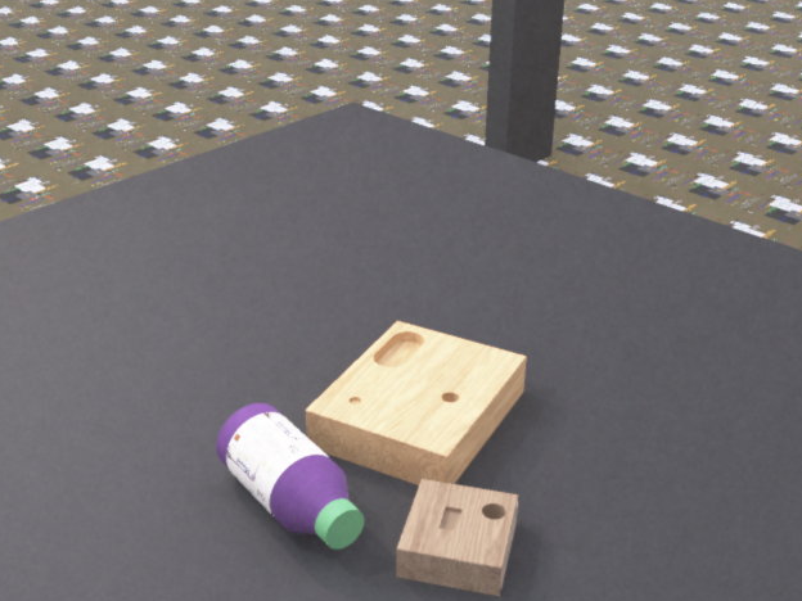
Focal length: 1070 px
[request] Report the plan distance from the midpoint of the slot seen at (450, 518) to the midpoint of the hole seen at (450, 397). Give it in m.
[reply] 0.125 m
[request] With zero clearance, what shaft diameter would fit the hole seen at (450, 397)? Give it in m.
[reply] 0.014 m
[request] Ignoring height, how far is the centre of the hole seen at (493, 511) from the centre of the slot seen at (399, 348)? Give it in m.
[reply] 0.196 m
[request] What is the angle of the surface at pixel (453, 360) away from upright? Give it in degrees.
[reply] 90 degrees
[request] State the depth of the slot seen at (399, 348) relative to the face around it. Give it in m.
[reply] 0.010 m
